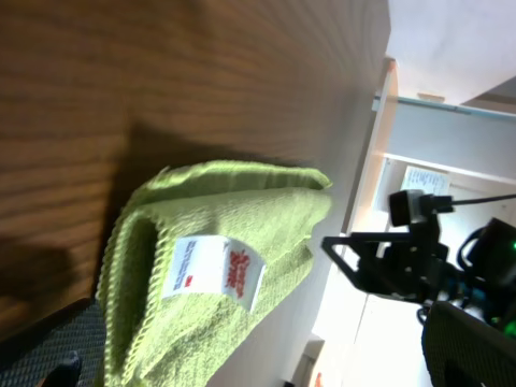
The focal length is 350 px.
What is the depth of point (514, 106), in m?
1.941
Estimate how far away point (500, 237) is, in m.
0.365
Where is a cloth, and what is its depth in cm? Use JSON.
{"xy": [256, 203], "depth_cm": 17.9}
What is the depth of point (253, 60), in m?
0.180
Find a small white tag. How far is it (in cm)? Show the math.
Location: (218, 267)
Endpoints: (211, 293), (221, 235)
Apparent size = sqrt((221 - 211)^2 + (293 - 235)^2) = 59 px
True size: about 2.3 cm
Depth = focal length * true size / apparent size = 350 * 2.3 / 59 = 13.6 cm
